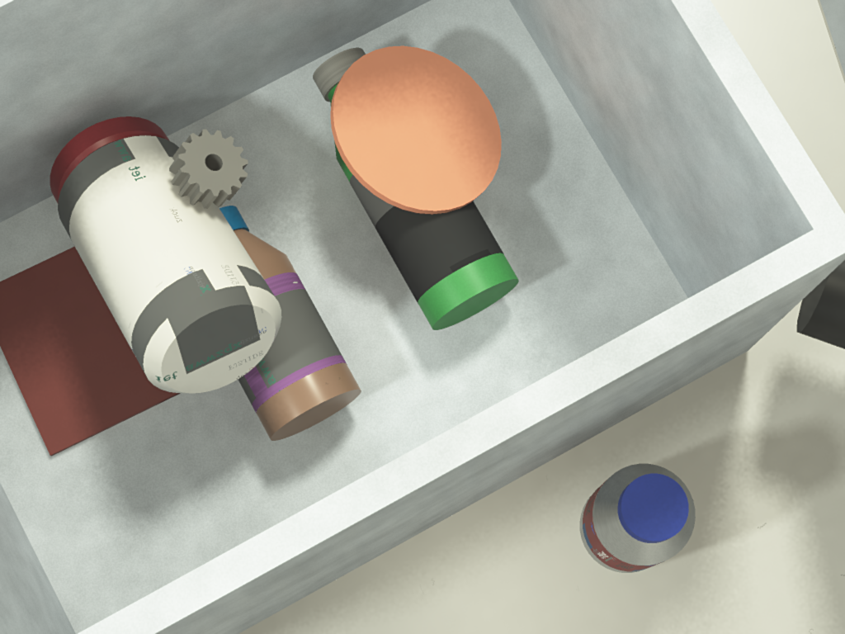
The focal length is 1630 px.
Operator: The jar near <162, 259> is how far from the camera, in inches? Number only.
Robot: 28.6
Operator: Report the depth value at the gear near <208, 168>. Give it in inches. Number only.
Robot: 29.3
Operator: Say how far the coaster near <415, 130> is from the bottle near <637, 518>. Give it in inches. Number only.
Robot: 8.8
